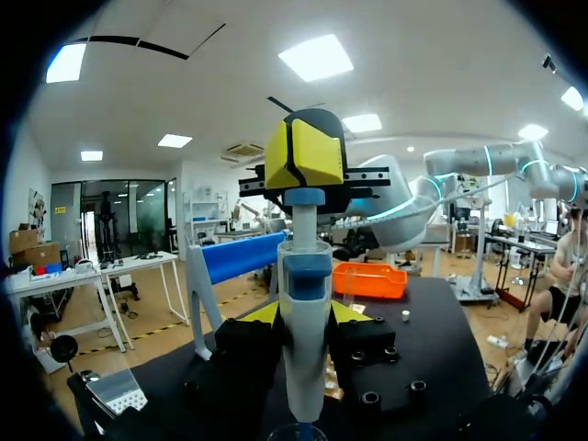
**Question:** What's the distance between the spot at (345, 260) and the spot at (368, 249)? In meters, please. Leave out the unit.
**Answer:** 0.88

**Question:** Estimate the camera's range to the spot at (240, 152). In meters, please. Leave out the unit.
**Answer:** 4.21

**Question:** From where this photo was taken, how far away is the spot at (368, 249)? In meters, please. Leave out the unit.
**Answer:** 3.08

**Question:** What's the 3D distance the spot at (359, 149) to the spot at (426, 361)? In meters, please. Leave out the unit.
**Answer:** 4.74

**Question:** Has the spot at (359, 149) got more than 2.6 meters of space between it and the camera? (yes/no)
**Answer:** Yes.

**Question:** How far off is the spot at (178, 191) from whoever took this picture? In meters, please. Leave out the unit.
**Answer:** 4.23

